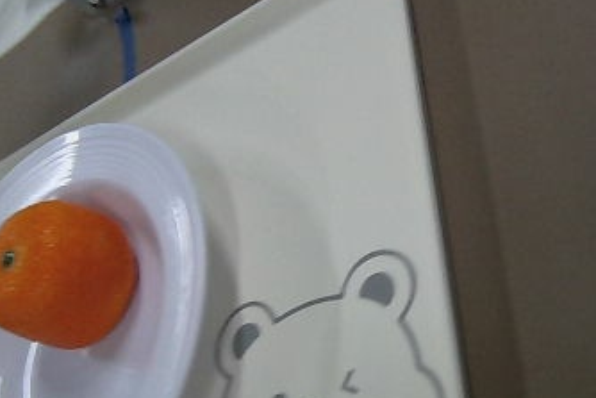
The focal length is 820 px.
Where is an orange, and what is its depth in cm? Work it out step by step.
Pixel: (57, 270)
Edges: (33, 340), (86, 208)
Size in pixels = √((86 - 33)² + (340 - 208)²) = 142 px
Actual size ≈ 6.8 cm
Depth = focal length · actual size / size in pixels = 820 · 6.8 / 142 = 39.3 cm
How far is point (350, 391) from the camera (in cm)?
32.6
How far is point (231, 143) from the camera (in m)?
0.416
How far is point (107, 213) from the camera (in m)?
0.426
